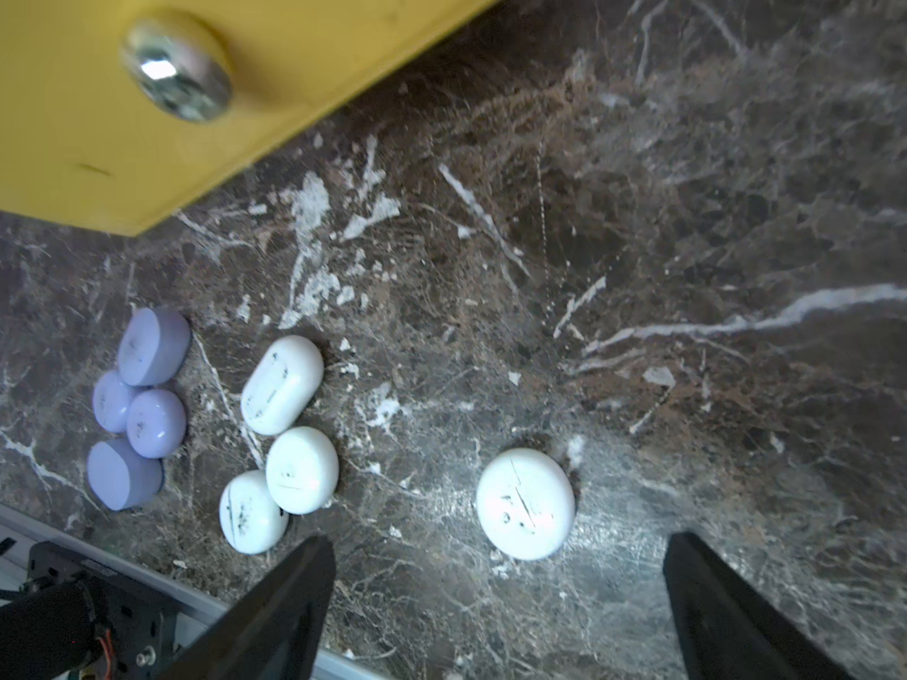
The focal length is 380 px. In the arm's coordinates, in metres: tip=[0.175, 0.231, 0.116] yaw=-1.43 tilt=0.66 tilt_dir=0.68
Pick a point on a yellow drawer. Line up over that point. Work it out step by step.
Yellow drawer: at (69, 152)
Spot straight below the gripper: (575, 466)
Error right in the picture ≈ -0.134 m
Error up in the picture ≈ 0.109 m
Picture right, in the arm's axes = (cos(yaw), sin(yaw)) = (cos(-1.43), sin(-1.43)) = (0.140, -0.990)
Picture up, in the arm's axes = (-sin(yaw), cos(yaw)) = (0.990, 0.140)
Move = error right × picture right + error up × picture up = -0.134 × (0.140, -0.990) + 0.109 × (0.990, 0.140) = (0.089, 0.148) m
Target = tip + move = (0.175, 0.231) + (0.089, 0.148) = (0.264, 0.379) m
Length of the move = √(0.089² + 0.148²) = 0.173 m
Lined up already (within 0.02 m)? 0.173 ≥ 0.02, so no
